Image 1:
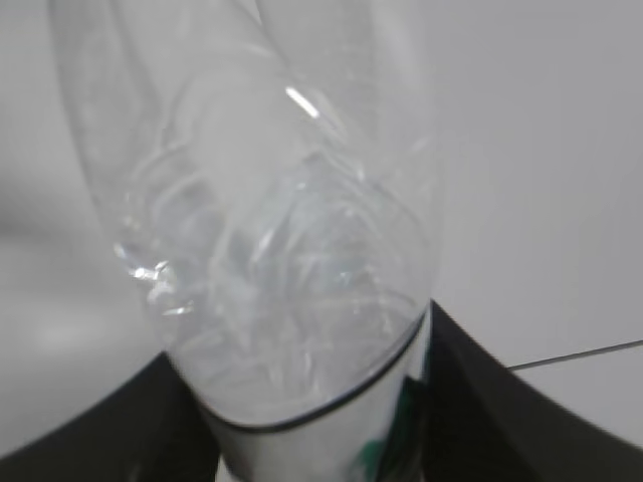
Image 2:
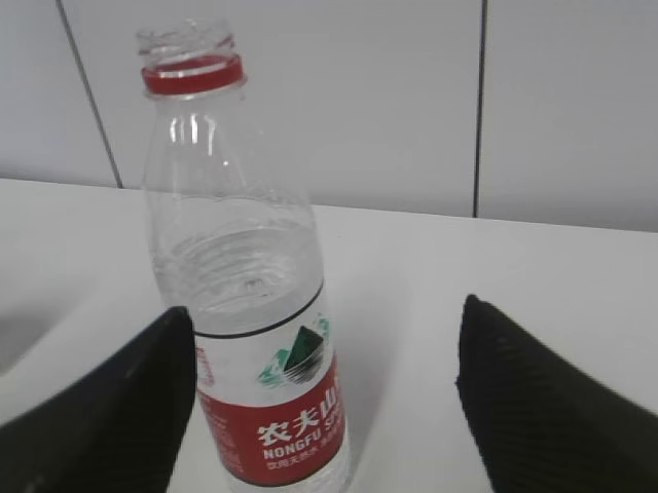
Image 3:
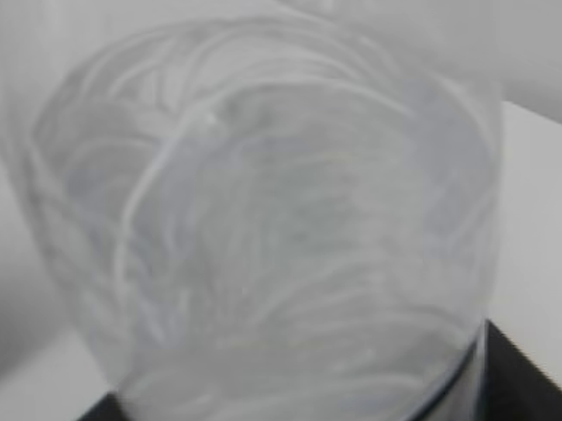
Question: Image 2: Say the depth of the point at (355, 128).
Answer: About 46.7 cm from the camera.

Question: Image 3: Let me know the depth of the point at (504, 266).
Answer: The point at (504, 266) sits about 29.1 cm away.

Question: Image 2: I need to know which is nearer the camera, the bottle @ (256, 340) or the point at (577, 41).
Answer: The bottle @ (256, 340) is closest.

